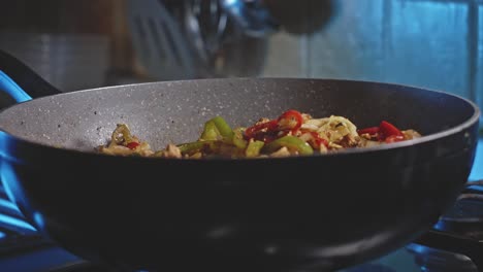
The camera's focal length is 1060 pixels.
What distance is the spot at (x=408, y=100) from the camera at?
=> 692 mm
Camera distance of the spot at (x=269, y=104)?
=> 757 mm
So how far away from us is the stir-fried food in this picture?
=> 661 mm
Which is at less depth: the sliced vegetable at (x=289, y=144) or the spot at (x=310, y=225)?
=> the spot at (x=310, y=225)
